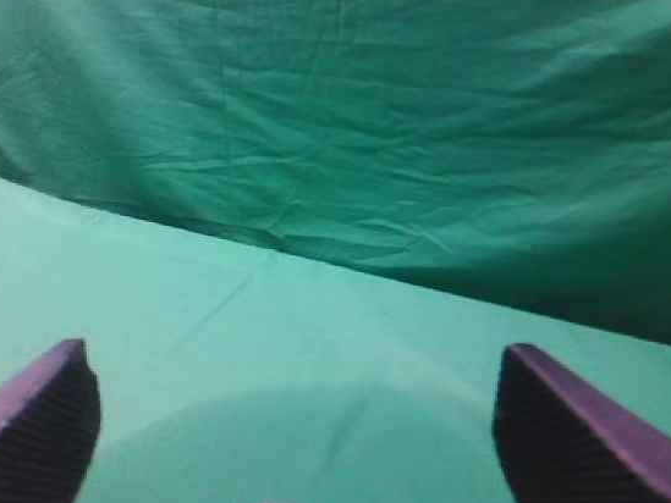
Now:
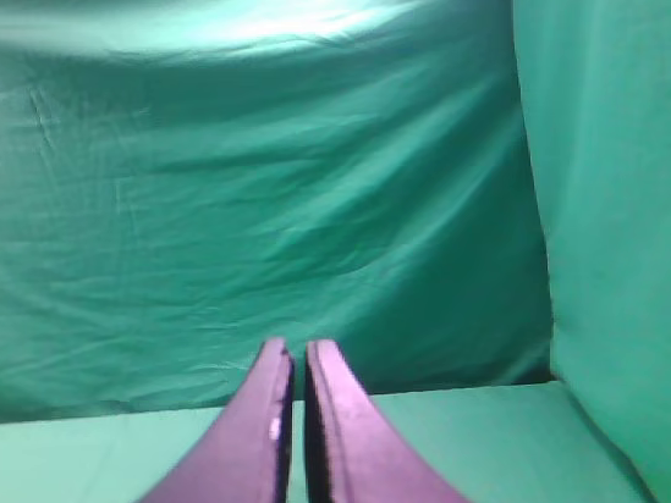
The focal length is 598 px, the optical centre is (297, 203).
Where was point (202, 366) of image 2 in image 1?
[382, 223]
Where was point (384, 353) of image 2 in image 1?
[662, 280]
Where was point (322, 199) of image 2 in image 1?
[649, 7]
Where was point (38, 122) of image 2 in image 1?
out of view
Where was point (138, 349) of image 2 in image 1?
[308, 179]
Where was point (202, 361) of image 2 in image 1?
[383, 216]
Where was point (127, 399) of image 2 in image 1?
[281, 235]
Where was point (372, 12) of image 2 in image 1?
out of view
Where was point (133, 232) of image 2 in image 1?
[338, 17]
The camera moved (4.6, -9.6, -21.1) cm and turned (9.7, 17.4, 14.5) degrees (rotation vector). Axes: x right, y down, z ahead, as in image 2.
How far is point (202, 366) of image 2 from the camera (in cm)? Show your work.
Match in image 1: (382, 223)
Lens distortion: small
Without the rotation = (382, 223) rotated by (-9.7, -17.4, -14.5) degrees = (216, 326)
Shift in y = 326 − 366 = -40 px
Pixels from centre = 326 − 203 = 123 px
Depth = (focal length × move down − pixels from centre × move ahead) ÷ shift = (598 × (-9.6) − 123 × (-21.1)) ÷ (-40) = (-5740.8 − (-2595.3)) ÷ (-40) = -3145.5 ÷ (-40) = 78.6 cm
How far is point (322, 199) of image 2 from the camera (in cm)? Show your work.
Match in image 1: (649, 7)
Lens distortion: small
Without the rotation = (649, 7) rotated by (-9.7, -17.4, -14.5) degrees = (390, 80)
Shift in y = 80 − 199 = -119 px
Pixels from centre = 80 − 203 = -123 px
Depth = (focal length × move down − pixels from centre × move ahead) ÷ shift = (598 × (-9.6) − (-123) × (-21.1)) ÷ (-119) = (-5740.8 − 2595.3) ÷ (-119) = -8336.1 ÷ (-119) = 70.1 cm
